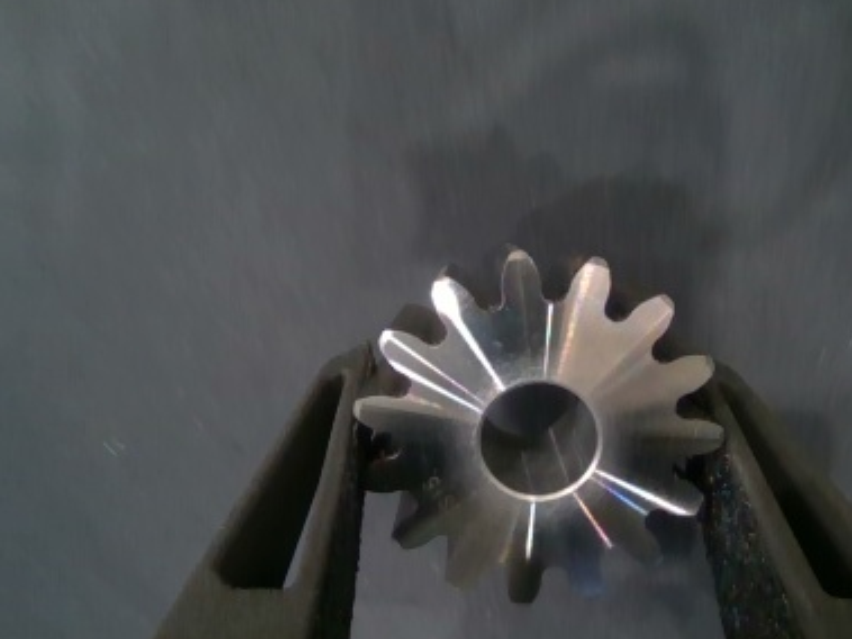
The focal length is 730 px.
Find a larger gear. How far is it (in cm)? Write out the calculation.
Location: (520, 385)
Endpoints: (406, 465), (711, 363)
Span in the image = √((711 − 406)² + (465 − 363)²) = 322 px
Real span ≈ 5.0 cm
Distance from the camera = focal length × real span / span in the image = 730 × 5.0 / 322 = 11.3 cm
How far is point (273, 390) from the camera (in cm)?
16.3
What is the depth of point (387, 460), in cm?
10.7
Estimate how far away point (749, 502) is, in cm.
9.0
